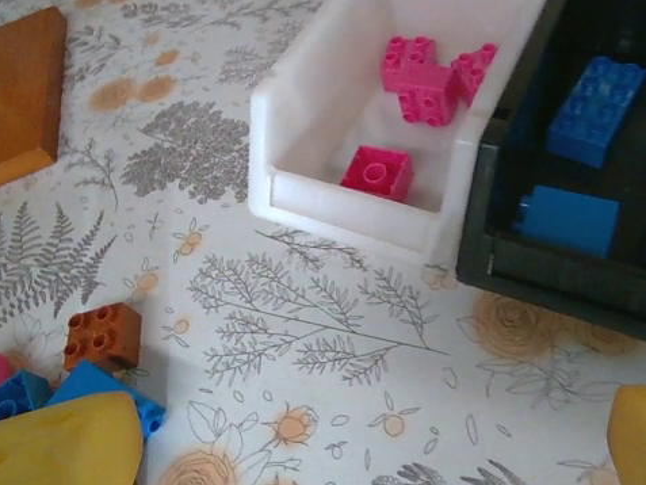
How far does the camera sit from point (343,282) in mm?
290 millimetres
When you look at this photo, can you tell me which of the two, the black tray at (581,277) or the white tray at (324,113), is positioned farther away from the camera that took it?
the white tray
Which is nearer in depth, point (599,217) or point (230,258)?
point (599,217)
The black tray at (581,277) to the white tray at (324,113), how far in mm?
175 millimetres
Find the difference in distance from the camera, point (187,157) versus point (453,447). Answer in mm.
148 millimetres
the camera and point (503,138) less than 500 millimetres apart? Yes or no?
yes
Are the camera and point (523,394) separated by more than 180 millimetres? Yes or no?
yes
